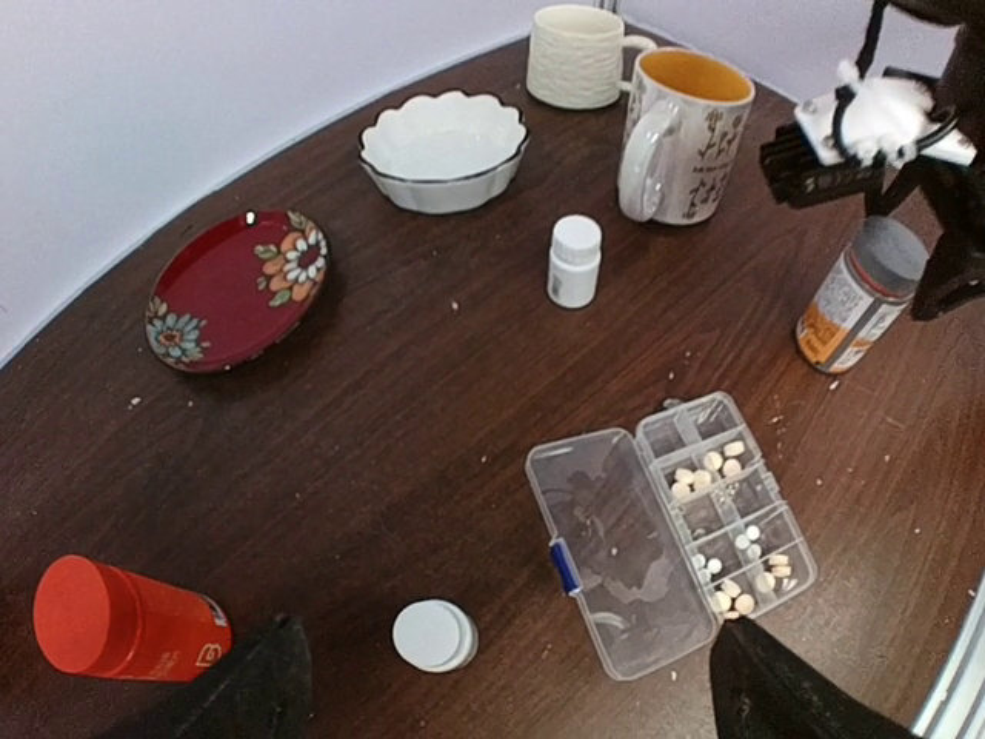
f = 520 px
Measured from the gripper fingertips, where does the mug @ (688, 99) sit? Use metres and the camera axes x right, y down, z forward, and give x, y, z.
0.116, -0.236, 0.191
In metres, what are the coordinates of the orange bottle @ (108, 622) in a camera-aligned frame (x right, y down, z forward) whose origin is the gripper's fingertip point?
-0.160, 0.042, 0.056
